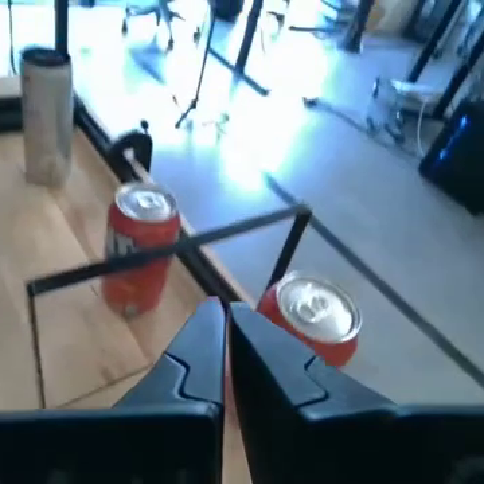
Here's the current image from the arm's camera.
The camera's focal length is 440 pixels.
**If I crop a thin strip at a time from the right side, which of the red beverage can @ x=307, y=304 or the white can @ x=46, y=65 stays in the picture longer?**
the white can

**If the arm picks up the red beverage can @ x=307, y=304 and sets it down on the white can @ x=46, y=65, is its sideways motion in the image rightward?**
no

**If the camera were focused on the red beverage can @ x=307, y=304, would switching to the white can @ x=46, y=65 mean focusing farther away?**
yes

